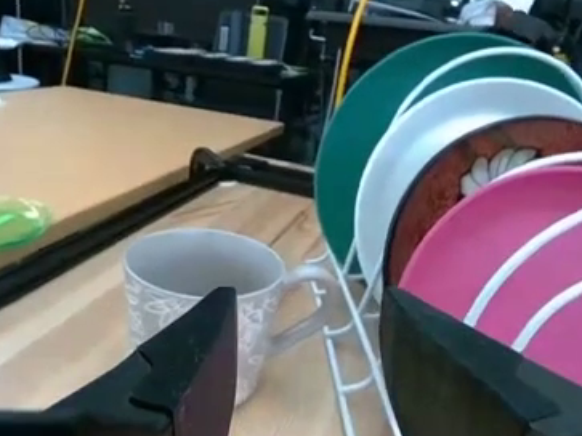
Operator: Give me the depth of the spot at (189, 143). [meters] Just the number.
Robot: 1.027
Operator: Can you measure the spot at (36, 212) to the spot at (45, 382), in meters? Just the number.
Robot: 0.313
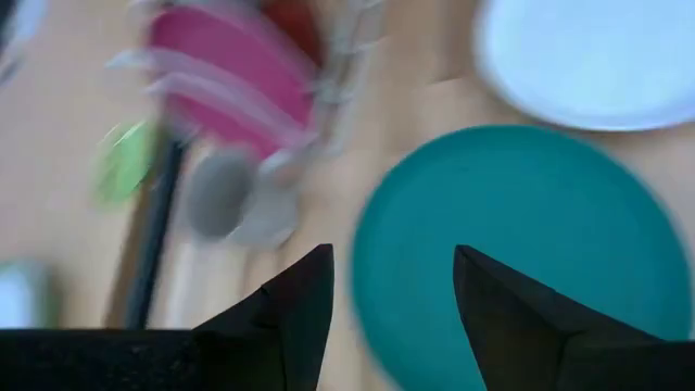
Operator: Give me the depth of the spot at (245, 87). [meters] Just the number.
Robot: 0.361
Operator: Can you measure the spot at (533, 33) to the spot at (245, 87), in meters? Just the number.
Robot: 0.300
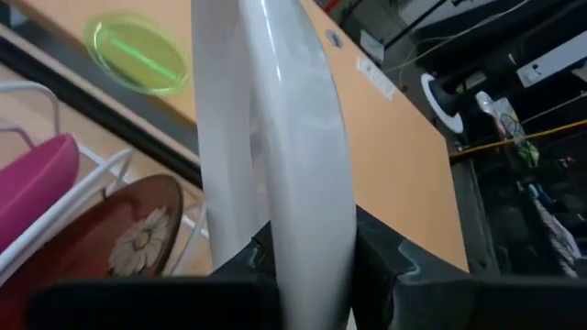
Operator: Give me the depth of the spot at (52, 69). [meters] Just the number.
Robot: 0.360
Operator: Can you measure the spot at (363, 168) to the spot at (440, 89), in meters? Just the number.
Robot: 1.343
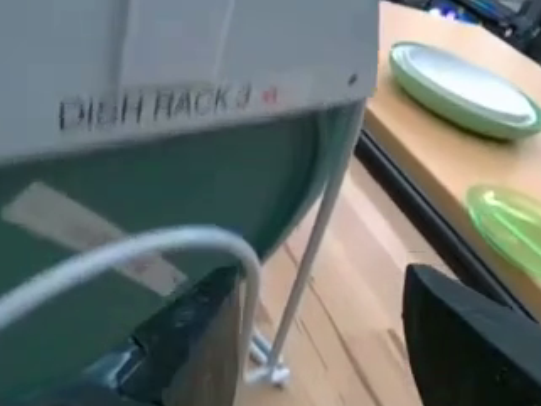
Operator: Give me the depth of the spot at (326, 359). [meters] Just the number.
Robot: 0.333
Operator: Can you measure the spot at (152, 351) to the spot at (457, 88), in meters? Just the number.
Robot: 0.793
